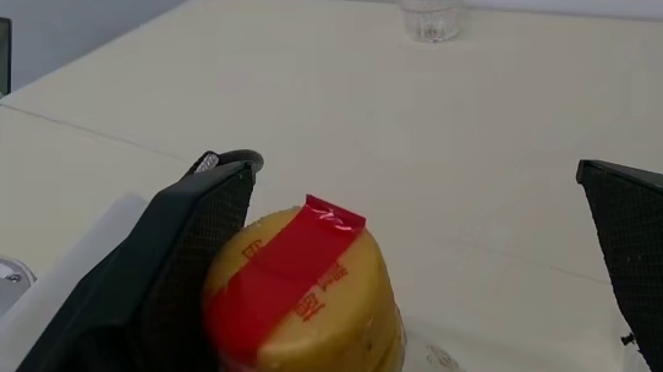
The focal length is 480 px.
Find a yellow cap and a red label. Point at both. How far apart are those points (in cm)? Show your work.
Yellow cap: pixel (332, 350), depth: about 6.3 cm
Red label: pixel (269, 288), depth: about 7.0 cm
Gap in the image plane: about 1.1 cm
Depth gap = 7.0 - 6.3 = 0.7 cm
Total distance = sqrt(gap in the image plane^2 + depth gap^2) = sqrt(1.1^2 + 0.7^2) = 1.3 cm
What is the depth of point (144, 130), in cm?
52.8
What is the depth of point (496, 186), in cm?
38.9
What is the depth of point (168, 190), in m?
0.074
